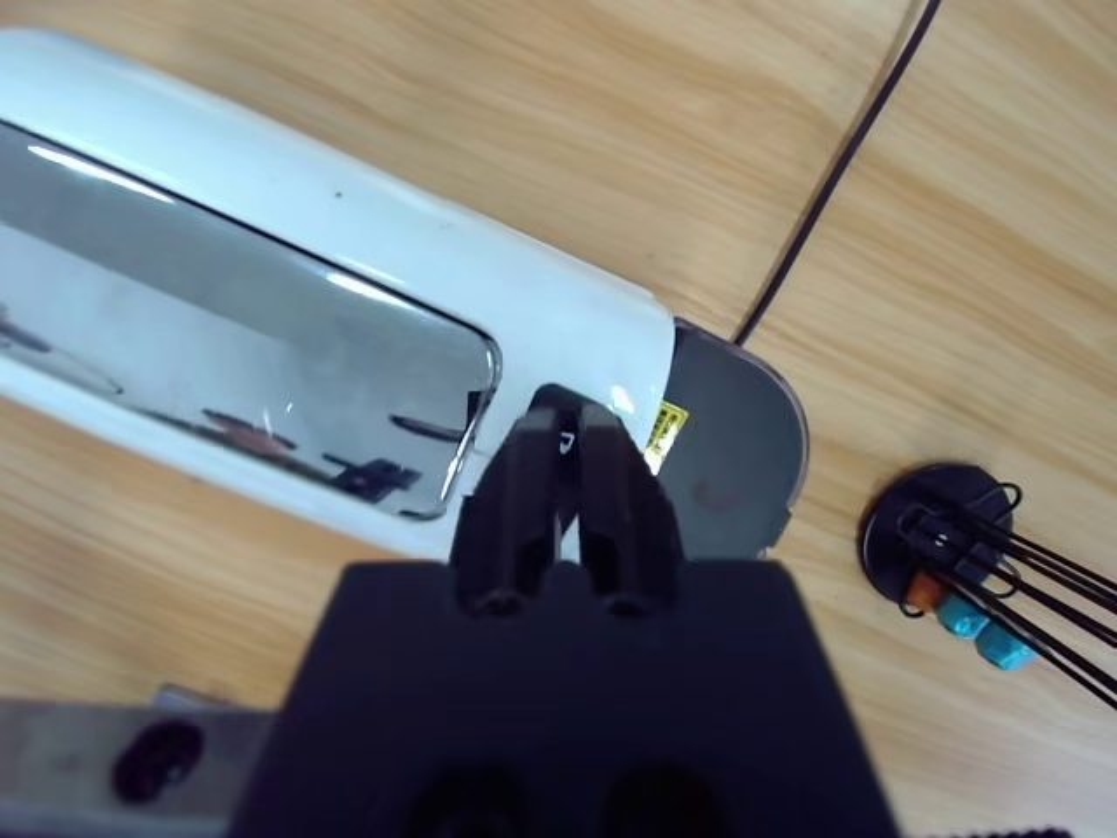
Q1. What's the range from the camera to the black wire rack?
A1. It's 14 inches away.

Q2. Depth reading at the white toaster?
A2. 5 inches, roughly.

